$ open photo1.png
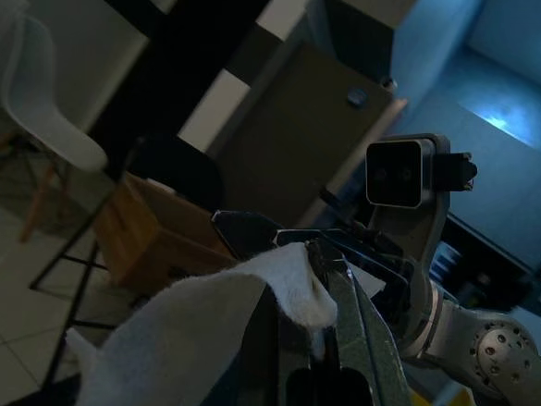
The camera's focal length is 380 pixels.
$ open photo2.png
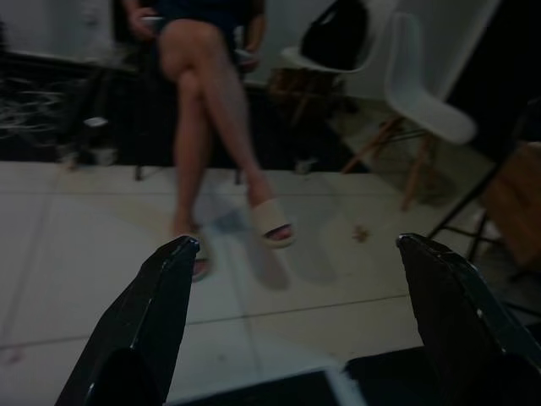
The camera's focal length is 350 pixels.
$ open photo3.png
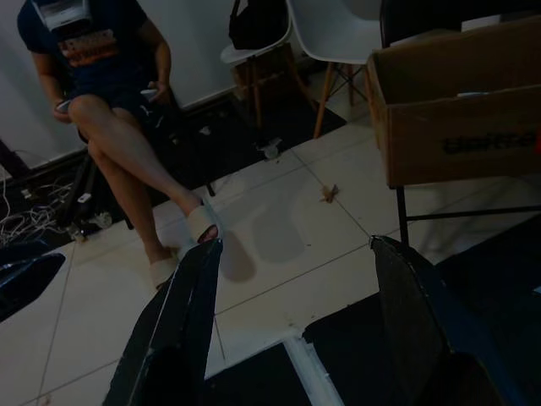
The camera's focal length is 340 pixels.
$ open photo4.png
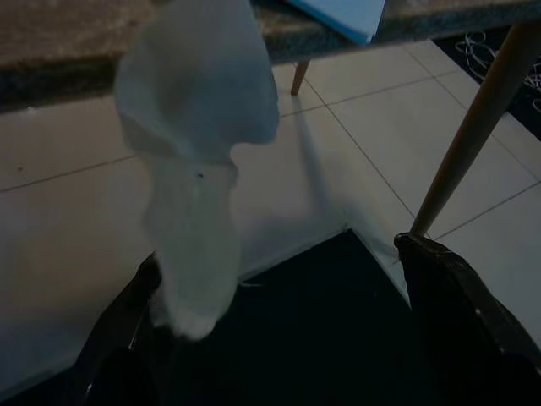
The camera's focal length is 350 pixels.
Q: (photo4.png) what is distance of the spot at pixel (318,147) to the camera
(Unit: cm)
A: 98.8
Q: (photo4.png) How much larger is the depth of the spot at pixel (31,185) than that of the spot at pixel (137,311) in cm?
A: 73.2
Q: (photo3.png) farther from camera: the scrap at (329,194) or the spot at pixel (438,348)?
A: scrap at (329,194)
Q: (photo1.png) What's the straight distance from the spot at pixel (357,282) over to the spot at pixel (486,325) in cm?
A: 22.1
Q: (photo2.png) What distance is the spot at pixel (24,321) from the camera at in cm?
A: 75.8
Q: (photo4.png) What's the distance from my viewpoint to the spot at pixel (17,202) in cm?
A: 78.9
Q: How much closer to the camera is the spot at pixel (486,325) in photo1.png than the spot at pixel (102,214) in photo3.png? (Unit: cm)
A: 115.8
